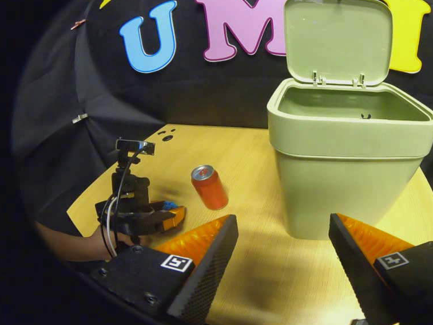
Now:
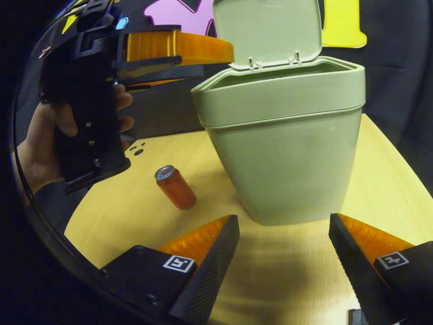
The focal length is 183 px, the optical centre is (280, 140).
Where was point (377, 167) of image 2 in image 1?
[406, 197]
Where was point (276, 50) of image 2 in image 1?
[342, 68]
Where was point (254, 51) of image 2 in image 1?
[319, 65]
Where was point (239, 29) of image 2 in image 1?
[308, 38]
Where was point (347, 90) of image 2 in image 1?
[418, 140]
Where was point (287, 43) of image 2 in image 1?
[354, 62]
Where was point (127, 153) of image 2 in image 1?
[155, 137]
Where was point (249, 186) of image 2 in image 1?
[296, 207]
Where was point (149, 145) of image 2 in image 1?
[180, 132]
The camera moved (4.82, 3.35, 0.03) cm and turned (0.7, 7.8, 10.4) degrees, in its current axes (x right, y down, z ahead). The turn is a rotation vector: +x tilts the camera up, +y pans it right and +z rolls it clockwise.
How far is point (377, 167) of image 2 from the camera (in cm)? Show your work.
Match in image 1: (406, 197)
Lens distortion: too large to triangulate
Estimated depth ≈ 36.8 cm
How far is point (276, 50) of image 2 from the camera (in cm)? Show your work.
Match in image 1: (342, 68)
Lens distortion: too large to triangulate
Estimated depth ≈ 29.7 cm
